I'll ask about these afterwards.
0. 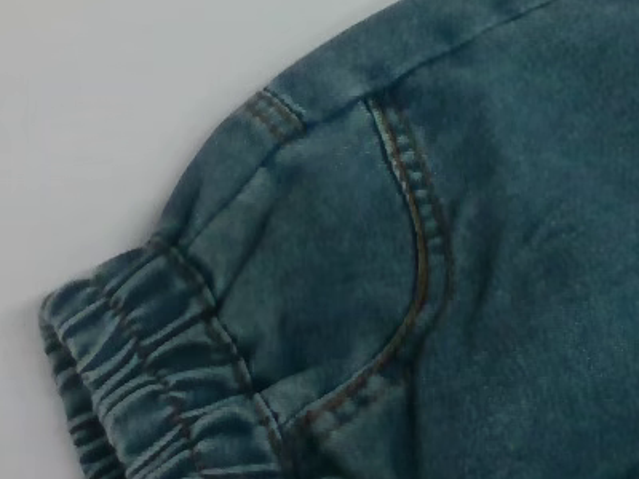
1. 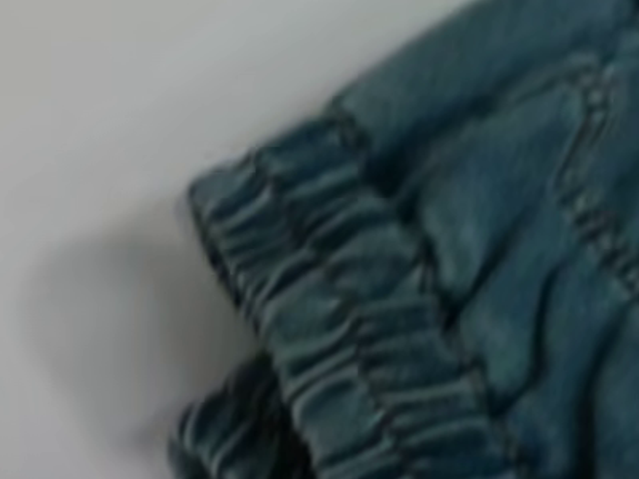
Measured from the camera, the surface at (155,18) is 28 centimetres away.
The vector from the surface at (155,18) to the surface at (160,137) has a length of 4 centimetres.
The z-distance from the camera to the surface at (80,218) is 25 centimetres.
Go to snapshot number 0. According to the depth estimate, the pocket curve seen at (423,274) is 28 centimetres from the camera.
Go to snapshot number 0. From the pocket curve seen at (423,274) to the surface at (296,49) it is 9 centimetres.
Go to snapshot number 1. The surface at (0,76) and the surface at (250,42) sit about 7 centimetres from each other.
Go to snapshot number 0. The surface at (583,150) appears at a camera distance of 30 centimetres.
